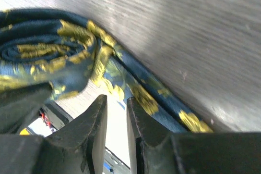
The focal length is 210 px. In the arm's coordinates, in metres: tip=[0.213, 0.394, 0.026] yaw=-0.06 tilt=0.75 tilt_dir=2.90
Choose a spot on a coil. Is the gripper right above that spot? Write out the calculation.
Coil: at (30, 54)
Spot straight below the gripper: (118, 98)
Error right in the picture ~ -0.045 m
Error up in the picture ~ 0.035 m
Picture right, in the arm's axes = (cos(yaw), sin(yaw)) = (cos(-0.06), sin(-0.06)) = (0.998, -0.060)
Picture up, in the arm's axes = (-sin(yaw), cos(yaw)) = (0.060, 0.998)
Move = error right * picture right + error up * picture up = -0.045 * (0.998, -0.060) + 0.035 * (0.060, 0.998) = (-0.043, 0.038) m
Goal = tip + move = (0.213, 0.394) + (-0.043, 0.038) = (0.170, 0.432) m
Length of the move = sqrt((-0.043)**2 + 0.038**2) = 0.057 m
Lined up (within 0.02 m)? 0.057 >= 0.02, so no
